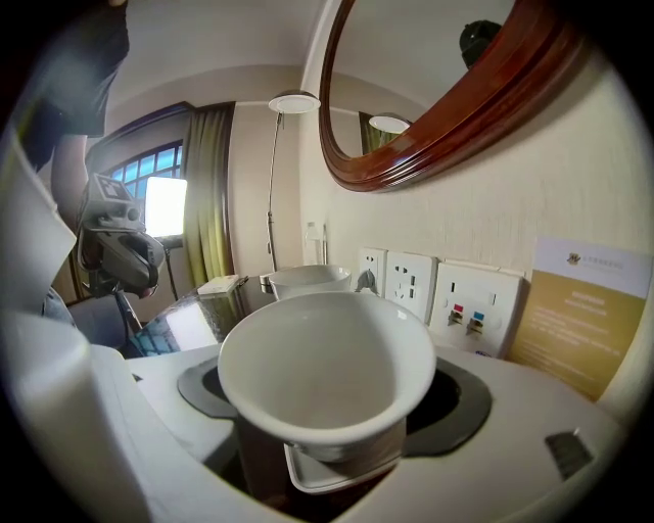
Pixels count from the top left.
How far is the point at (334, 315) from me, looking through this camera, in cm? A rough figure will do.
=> 11 centimetres
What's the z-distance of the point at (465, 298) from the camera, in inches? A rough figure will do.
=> 5 inches
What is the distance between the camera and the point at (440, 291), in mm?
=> 153 millimetres
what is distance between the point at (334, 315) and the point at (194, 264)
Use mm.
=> 1554 millimetres
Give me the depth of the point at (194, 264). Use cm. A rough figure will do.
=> 110 centimetres
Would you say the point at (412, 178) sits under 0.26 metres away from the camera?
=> yep
